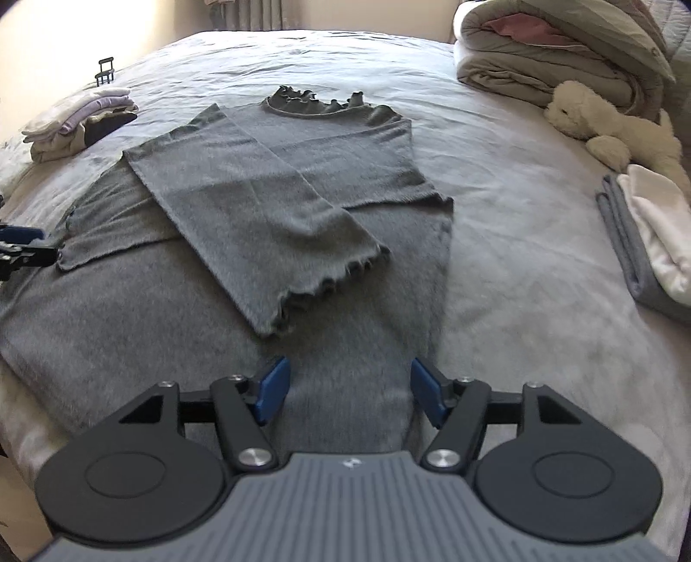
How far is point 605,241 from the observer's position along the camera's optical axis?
0.812ft

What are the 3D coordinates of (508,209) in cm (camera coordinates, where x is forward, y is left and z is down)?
(26.6, -14.8, -7.1)

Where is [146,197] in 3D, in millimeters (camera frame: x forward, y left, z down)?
(250, 190, -84)

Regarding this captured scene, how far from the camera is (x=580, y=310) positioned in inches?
7.39

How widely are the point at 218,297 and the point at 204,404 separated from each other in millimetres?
110

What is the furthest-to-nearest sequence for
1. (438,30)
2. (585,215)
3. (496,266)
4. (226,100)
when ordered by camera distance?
1. (438,30)
2. (226,100)
3. (585,215)
4. (496,266)

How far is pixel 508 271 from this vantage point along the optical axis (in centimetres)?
21.1

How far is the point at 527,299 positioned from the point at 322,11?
271.4cm

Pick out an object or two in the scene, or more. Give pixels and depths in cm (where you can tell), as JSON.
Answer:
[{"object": "white plush toy", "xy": [613, 126]}, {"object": "ruffled collar", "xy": [315, 103], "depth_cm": 38.0}]

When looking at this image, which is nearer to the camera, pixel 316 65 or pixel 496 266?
pixel 496 266

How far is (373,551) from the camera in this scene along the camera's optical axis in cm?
3.5

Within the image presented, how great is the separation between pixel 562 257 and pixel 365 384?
0.20 m

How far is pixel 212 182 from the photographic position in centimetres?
24.9

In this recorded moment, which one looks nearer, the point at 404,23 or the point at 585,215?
the point at 585,215

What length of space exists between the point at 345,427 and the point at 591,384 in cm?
15.2

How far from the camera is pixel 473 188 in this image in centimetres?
28.3

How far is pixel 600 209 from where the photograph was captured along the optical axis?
0.28m

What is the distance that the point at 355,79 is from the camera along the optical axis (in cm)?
51.1
